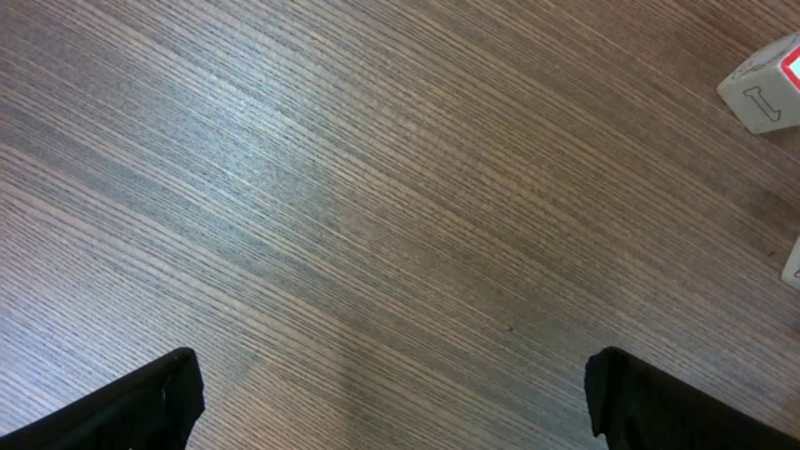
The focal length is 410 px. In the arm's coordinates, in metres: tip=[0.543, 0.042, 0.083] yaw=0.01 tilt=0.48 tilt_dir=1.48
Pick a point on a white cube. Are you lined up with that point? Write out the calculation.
White cube: pixel (759, 89)
Where the gripper would land: (388, 302)
Error right in the picture ≈ 0.160 m
Error up in the picture ≈ 0.095 m
Picture right, in the arm's axes = (cos(yaw), sin(yaw)) = (cos(0.01), sin(0.01)) = (1.000, 0.010)
Picture up, in the arm's axes = (-sin(yaw), cos(yaw)) = (-0.010, 1.000)
Move = error right × picture right + error up × picture up = 0.160 × (1.000, 0.010) + 0.095 × (-0.010, 1.000) = (0.159, 0.097) m
Goal = tip + move = (0.543, 0.042) + (0.159, 0.097) = (0.702, 0.139) m
Distance to move = √(0.159² + 0.097²) = 0.186 m
Lined up (within 0.02 m)? 0.186 ≥ 0.02, so no
